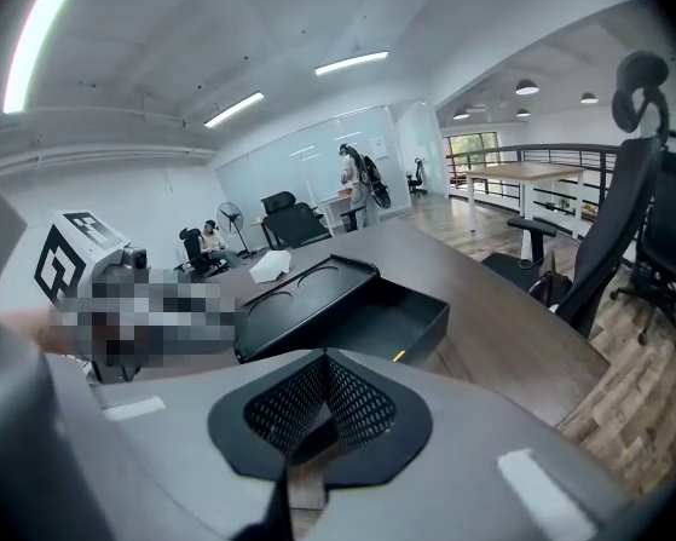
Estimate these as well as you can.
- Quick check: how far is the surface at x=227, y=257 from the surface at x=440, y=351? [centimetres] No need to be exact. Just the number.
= 365
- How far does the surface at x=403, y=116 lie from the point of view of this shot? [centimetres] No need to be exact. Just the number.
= 351
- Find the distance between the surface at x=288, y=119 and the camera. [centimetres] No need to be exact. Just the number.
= 312
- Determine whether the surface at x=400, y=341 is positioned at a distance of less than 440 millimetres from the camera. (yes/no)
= yes
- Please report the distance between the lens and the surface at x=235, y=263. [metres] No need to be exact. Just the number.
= 3.12
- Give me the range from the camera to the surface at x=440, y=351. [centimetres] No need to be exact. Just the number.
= 21
